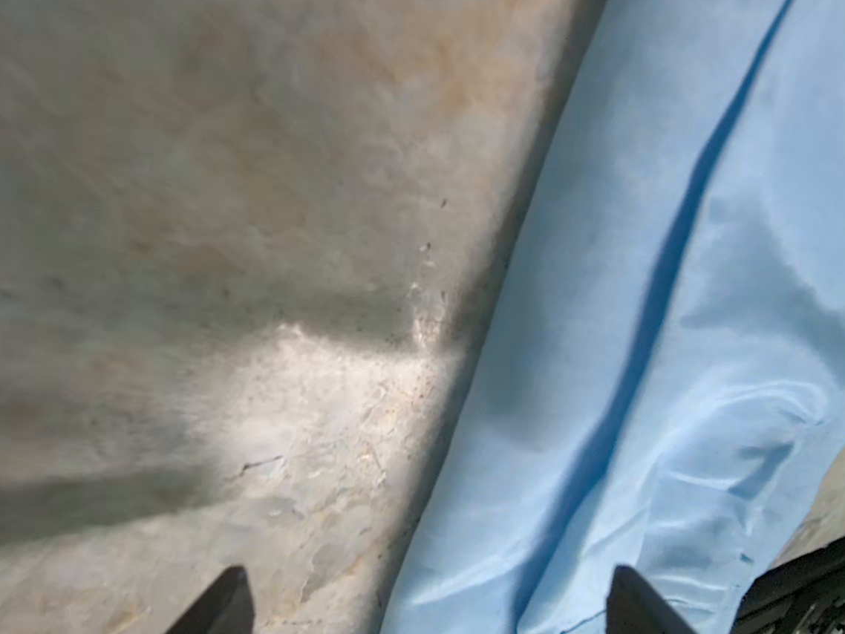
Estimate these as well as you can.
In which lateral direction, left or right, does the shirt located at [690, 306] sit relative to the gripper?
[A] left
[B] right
B
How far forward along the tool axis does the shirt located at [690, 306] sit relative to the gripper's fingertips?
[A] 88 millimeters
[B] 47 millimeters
B
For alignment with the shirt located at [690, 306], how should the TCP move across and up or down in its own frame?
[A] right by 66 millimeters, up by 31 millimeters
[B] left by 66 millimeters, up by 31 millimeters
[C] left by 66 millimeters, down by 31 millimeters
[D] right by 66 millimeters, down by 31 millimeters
A
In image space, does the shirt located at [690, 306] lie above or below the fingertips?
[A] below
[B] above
B
